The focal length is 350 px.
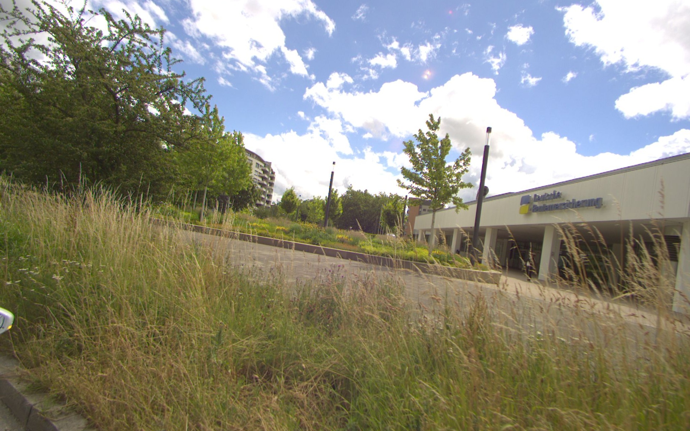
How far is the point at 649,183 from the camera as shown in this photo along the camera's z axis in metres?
15.2

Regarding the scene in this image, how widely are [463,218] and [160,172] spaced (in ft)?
107

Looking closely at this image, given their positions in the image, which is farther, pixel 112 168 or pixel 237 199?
pixel 237 199

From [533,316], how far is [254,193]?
6523 centimetres

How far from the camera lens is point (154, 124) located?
404 inches

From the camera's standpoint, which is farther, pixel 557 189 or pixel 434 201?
pixel 557 189

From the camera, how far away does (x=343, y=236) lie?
2206 cm

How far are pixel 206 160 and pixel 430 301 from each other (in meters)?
16.6

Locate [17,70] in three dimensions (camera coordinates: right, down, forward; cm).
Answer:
(-911, -412, 980)

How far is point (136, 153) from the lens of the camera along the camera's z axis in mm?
11932

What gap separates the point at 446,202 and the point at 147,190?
37.5ft

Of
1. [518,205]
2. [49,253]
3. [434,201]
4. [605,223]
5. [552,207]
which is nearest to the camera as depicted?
[49,253]

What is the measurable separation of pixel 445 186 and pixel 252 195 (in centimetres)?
5720

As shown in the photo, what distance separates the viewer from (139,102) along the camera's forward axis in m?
10.0

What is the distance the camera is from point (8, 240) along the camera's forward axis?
4455mm

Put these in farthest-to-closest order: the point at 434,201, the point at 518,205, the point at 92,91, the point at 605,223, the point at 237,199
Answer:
1. the point at 237,199
2. the point at 518,205
3. the point at 605,223
4. the point at 434,201
5. the point at 92,91

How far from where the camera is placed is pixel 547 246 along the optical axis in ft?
77.9

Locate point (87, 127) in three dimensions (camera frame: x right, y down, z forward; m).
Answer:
(-6.94, -2.52, 9.49)

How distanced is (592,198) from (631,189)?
7.93ft

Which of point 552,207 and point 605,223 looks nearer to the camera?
point 605,223

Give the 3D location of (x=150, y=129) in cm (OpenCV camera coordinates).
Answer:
(-551, -258, 999)

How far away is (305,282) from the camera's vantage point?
7664 mm

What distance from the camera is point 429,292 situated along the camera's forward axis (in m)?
8.71
